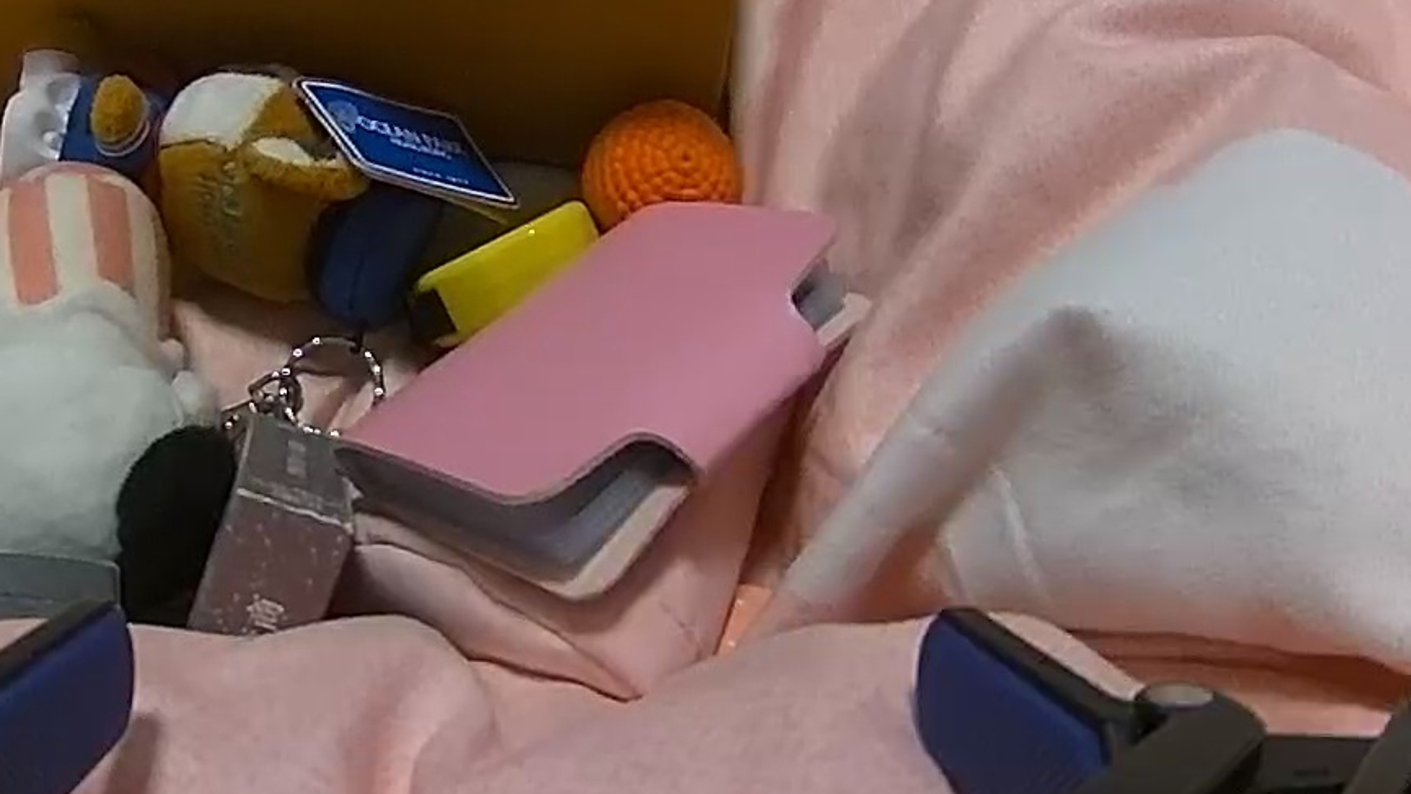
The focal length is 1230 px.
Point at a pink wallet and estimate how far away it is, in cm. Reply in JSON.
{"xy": [602, 370], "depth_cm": 26.5}
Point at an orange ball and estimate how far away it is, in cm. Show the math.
Pixel: (662, 158)
Edge pixels: (579, 177), (733, 143)
Apparent span = √((733 − 579)² + (177 − 143)²) = 158 px
Physical span ≈ 4.3 cm
Depth = focal length × physical span ÷ apparent span = 1230 × 4.3 ÷ 158 = 33.5 cm
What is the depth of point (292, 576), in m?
0.243
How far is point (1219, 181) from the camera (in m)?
0.202
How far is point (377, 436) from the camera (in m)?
0.269
